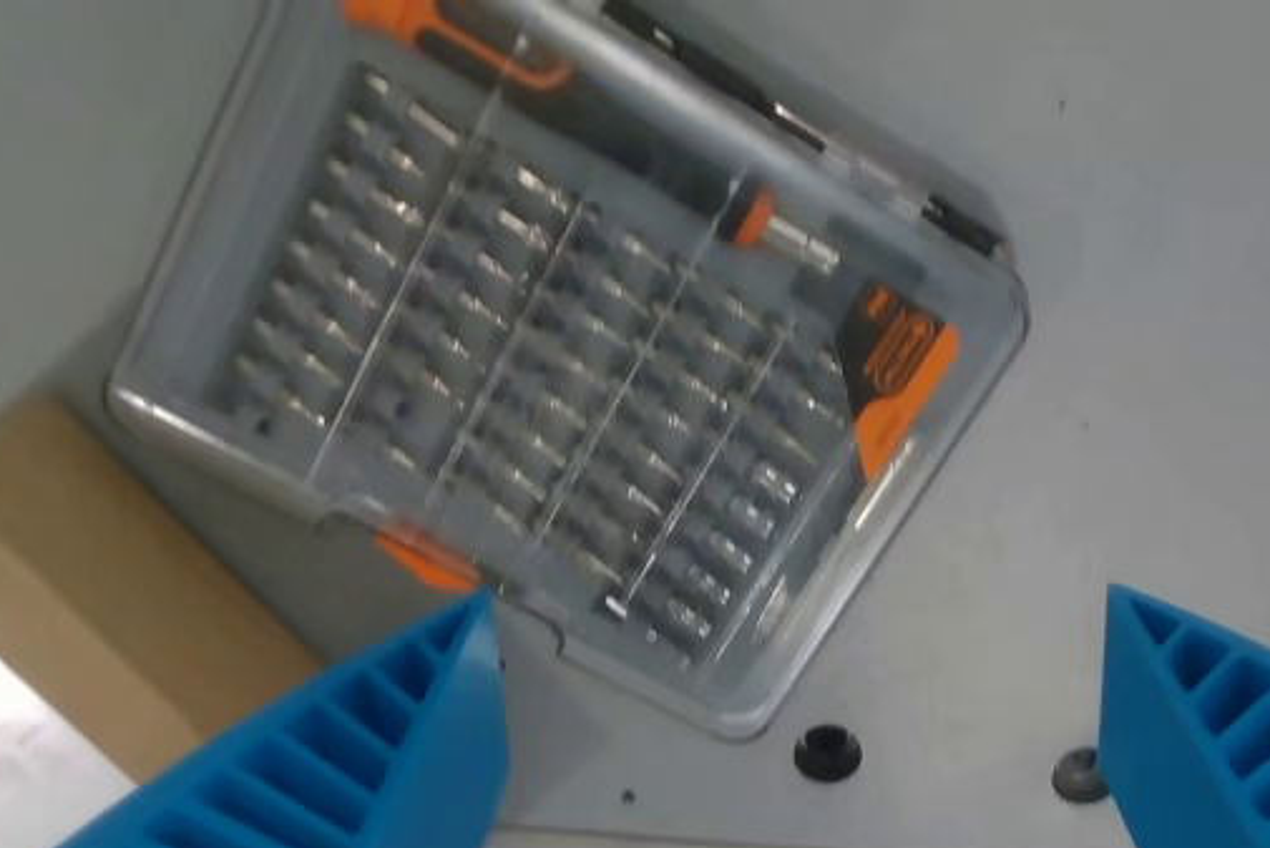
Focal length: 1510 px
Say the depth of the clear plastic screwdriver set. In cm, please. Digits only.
33.8
